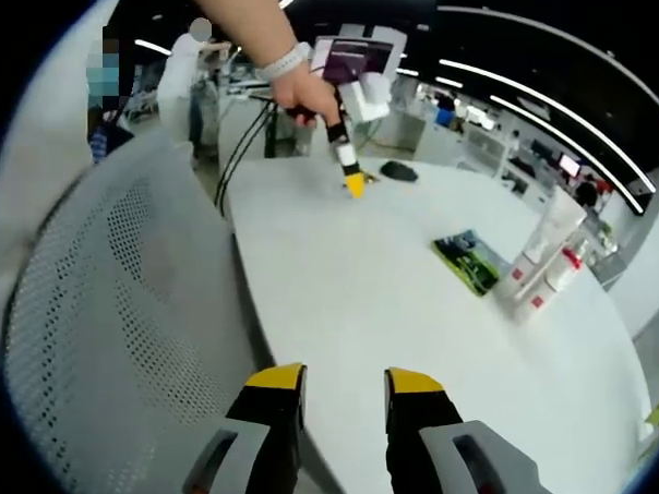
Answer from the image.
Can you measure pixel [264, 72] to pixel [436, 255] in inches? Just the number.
13.7
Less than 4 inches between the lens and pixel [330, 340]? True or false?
False
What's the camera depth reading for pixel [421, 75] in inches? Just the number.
137.9
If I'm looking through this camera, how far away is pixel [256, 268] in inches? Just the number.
9.7
